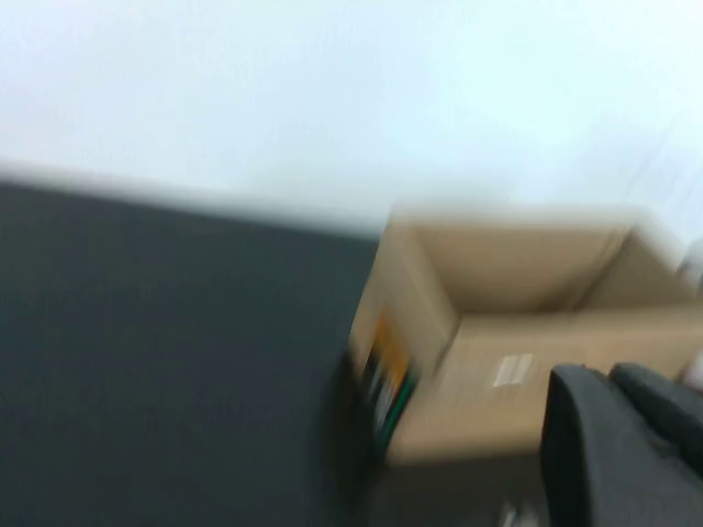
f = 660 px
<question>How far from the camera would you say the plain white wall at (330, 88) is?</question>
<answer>555 millimetres</answer>
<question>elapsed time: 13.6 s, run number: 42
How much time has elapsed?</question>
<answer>13.6 s</answer>
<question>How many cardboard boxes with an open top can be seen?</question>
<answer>There is one cardboard box with an open top.</answer>
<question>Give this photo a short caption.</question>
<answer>Blurry view of an open cardboard box</answer>
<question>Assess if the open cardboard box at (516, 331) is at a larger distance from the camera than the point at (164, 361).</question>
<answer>no</answer>
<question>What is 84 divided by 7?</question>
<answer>84 divided by 7 is 12.</answer>
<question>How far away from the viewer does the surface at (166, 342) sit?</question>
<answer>471 millimetres</answer>
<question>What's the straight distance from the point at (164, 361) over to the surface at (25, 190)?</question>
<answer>227 millimetres</answer>
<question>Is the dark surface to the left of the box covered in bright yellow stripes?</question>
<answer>No, that surface is plain and has no yellow stripes.</answer>
